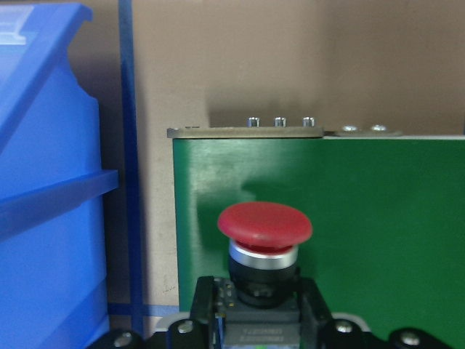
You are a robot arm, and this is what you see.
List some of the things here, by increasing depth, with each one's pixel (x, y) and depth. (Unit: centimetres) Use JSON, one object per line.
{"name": "green board", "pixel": [386, 248], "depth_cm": 17.9}
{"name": "blue plastic bin", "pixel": [53, 182], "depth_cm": 18.2}

